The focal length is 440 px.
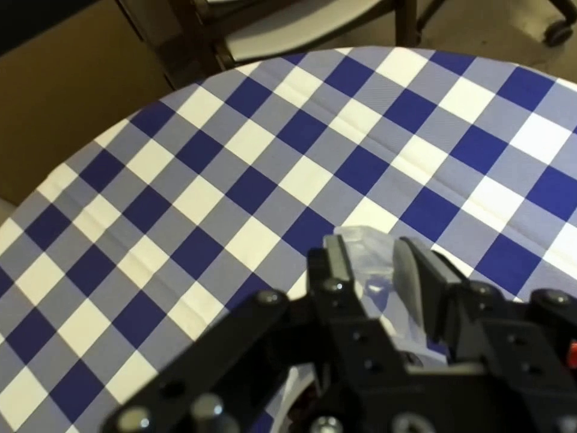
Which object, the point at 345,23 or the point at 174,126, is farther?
the point at 345,23

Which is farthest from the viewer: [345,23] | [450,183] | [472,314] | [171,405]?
[345,23]

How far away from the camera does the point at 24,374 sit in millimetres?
445

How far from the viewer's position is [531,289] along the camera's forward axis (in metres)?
0.390

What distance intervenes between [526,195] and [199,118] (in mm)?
363

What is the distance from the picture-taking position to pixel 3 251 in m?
0.506

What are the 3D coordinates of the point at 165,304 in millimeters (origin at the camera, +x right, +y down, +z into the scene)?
(-124, 89, 446)

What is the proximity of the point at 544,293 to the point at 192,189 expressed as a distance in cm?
41.2

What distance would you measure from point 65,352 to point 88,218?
14.6 cm

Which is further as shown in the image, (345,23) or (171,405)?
(345,23)

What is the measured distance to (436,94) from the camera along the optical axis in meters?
0.479

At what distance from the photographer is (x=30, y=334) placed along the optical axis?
46.1cm

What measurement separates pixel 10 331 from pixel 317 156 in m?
0.375

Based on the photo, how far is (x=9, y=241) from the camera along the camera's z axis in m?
0.510

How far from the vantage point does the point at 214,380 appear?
0.090m

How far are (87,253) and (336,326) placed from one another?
448 mm

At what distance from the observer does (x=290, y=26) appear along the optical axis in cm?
92.6

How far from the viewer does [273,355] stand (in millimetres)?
115

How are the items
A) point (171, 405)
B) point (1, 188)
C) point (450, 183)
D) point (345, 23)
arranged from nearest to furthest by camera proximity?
point (171, 405) < point (450, 183) < point (345, 23) < point (1, 188)

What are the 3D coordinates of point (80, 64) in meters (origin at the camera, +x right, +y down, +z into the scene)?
(-0.465, -0.341, 0.990)

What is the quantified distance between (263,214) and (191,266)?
9.2 cm

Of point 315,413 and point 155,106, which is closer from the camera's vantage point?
point 315,413

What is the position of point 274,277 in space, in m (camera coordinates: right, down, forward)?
(-0.013, 0.060, 0.436)
